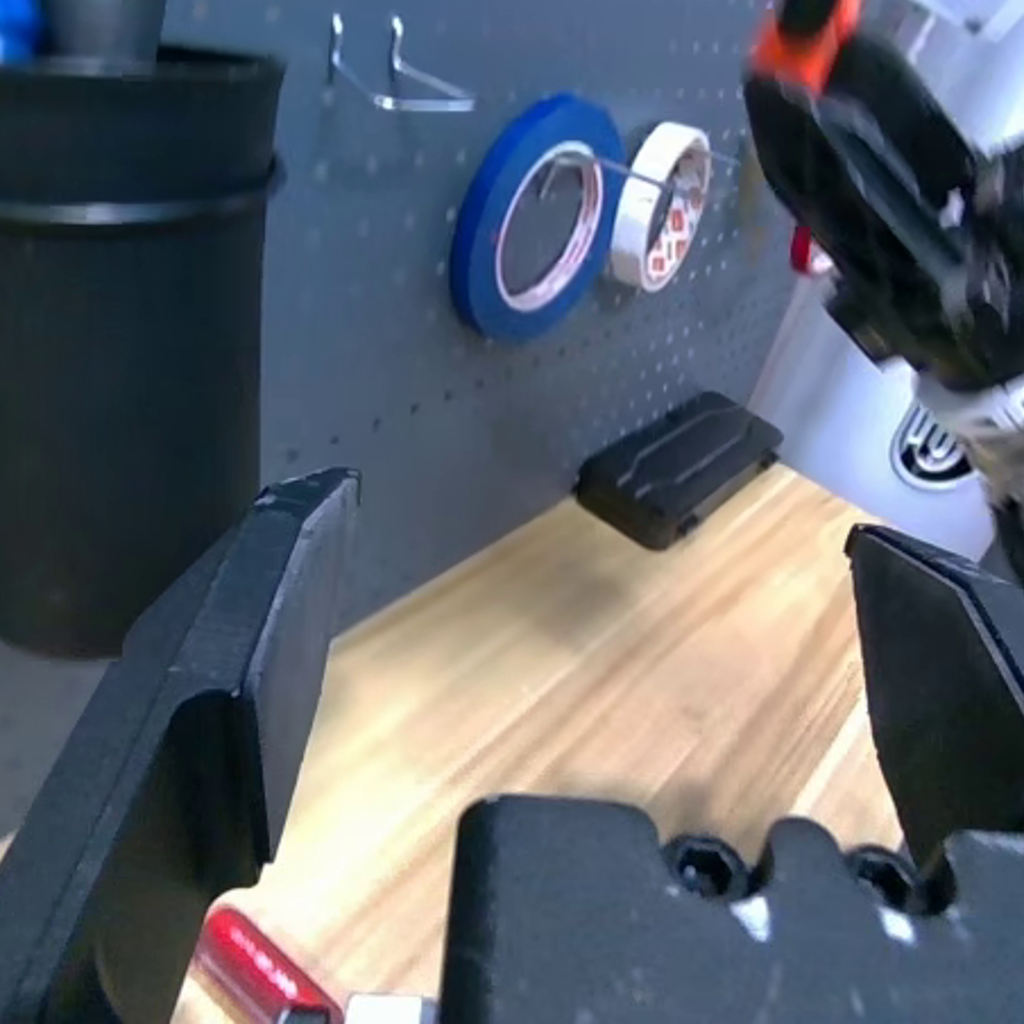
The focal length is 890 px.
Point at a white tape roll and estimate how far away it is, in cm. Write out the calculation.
Location: (644, 259)
Edge pixels: (634, 284), (687, 127)
Size in pixels = sqrt((687 - 634)^2 + (284 - 127)^2) = 166 px
Actual size: about 8.4 cm
Depth = focal length * actual size / size in pixels = 890 * 8.4 / 166 = 45.0 cm
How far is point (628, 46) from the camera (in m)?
0.422
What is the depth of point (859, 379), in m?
1.037
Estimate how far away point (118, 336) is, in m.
0.156
